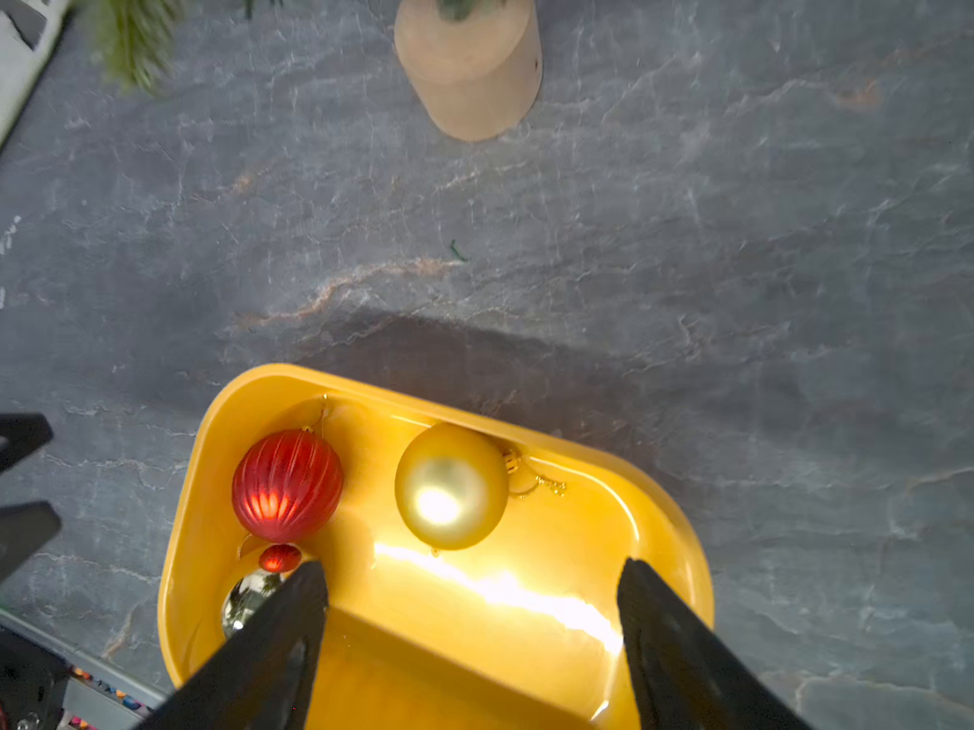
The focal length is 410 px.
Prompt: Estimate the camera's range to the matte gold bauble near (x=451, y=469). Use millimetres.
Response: 191 mm.

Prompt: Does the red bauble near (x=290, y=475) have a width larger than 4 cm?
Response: Yes.

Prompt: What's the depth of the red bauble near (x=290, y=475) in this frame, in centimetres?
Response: 21.5 cm.

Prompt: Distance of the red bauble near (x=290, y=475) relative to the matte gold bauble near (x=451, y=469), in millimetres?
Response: 90 mm.

